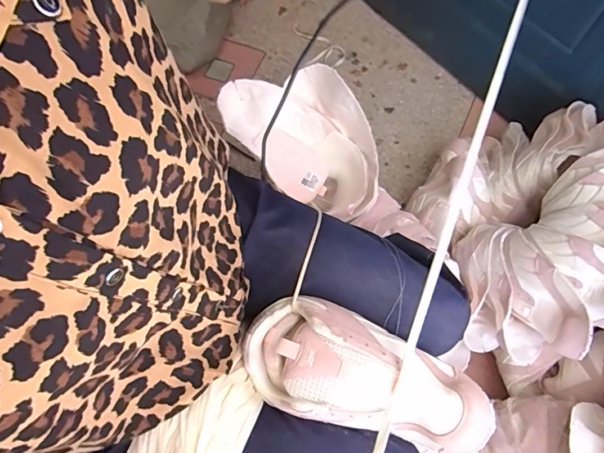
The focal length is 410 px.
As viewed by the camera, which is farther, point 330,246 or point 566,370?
point 566,370

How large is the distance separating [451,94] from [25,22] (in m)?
1.034

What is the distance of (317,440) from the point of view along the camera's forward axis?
0.386 metres

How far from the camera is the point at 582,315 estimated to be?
0.597 metres

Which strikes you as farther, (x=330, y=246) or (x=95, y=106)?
(x=330, y=246)

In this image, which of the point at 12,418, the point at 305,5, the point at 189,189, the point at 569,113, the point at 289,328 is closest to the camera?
the point at 12,418

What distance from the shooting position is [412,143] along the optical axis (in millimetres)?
1005

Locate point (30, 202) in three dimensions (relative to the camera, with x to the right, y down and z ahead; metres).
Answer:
(-0.122, -0.010, 0.178)

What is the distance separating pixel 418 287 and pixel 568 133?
56.7 cm

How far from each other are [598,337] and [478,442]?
20.00 inches

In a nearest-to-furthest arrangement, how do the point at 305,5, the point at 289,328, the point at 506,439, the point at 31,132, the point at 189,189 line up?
the point at 31,132 < the point at 189,189 < the point at 289,328 < the point at 506,439 < the point at 305,5

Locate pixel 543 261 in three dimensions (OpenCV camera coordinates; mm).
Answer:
(366, 55, 636)

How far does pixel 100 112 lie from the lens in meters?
0.198

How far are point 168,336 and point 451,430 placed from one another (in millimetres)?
266

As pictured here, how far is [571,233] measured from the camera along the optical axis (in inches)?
26.10

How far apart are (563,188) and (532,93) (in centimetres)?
25.3

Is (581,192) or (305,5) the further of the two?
(305,5)

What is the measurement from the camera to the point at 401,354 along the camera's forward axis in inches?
15.58

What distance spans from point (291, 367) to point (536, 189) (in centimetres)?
63.9

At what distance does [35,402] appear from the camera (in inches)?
7.88

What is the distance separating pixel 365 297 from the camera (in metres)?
0.425

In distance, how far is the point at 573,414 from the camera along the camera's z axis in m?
0.646

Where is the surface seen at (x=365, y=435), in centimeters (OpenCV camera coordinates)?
(6.4, 21.3, 40.8)
